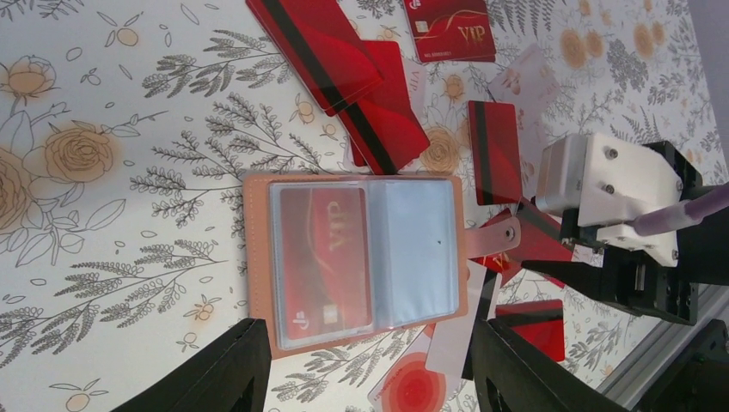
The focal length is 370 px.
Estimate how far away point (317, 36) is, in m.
0.237
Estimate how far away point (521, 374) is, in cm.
6.5
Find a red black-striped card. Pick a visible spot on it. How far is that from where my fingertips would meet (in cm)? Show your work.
Where the fingertips would meet: at (373, 339), depth ≈ 9.5 cm
Red black-striped card: at (492, 116), depth ≈ 31.1 cm
Ahead = object depth - fingertip depth = 31.1 - 9.5 = 21.6 cm
Right of the fingertips ≈ 10.4 cm
Down from the fingertips ≈ -10.9 cm
Straight-line distance = √(ahead² + right² + down²) = √(21.6² + 10.4² + (-10.9)²) = 26.3 cm
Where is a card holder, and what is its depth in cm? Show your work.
Location: (355, 238)
Opposite edges: (351, 176), (362, 336)
Size in pixels = √((362 - 351)² + (336 - 176)²) = 160 px
True size ≈ 9.9 cm
Distance from the camera = focal length × true size / size in pixels = 370 × 9.9 / 160 = 22.9 cm
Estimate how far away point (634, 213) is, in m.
0.183
